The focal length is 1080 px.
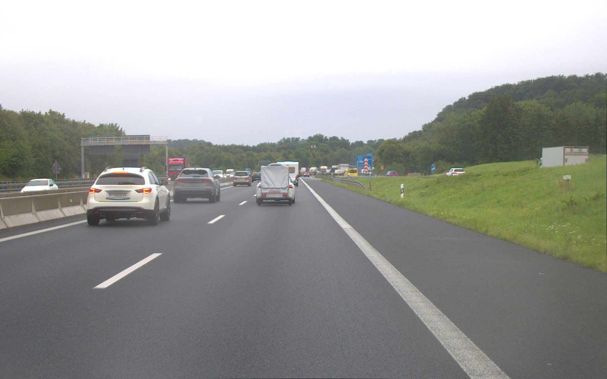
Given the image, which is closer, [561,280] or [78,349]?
[78,349]

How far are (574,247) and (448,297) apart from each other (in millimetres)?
7486

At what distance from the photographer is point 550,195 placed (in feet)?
132

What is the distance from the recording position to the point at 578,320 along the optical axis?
11047 mm

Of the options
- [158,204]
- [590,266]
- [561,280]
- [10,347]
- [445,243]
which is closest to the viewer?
[10,347]

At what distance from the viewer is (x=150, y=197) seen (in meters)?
29.3

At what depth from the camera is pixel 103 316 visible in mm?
11102

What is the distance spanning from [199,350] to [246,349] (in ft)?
1.32

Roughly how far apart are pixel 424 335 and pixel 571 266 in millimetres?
8025

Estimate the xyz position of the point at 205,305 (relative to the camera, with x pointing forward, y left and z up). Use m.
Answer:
(12.16, 1.08, -1.34)

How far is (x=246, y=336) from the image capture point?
32.4 ft

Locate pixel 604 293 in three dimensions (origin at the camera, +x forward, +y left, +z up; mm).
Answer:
(13364, -3739, -1328)

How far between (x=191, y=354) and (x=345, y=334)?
165 cm

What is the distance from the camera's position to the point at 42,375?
7972mm

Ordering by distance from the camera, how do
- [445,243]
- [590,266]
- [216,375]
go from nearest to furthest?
[216,375] → [590,266] → [445,243]

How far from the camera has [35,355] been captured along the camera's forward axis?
8838 mm

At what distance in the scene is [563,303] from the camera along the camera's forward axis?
1255cm

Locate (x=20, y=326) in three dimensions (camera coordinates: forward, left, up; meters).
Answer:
(10.44, 2.71, -1.35)

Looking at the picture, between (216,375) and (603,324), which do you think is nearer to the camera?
(216,375)

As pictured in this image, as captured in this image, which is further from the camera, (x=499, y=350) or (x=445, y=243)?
(x=445, y=243)

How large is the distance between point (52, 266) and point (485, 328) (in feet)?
28.3

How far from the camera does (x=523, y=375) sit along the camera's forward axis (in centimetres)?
809

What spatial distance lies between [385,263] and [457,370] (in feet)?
30.8
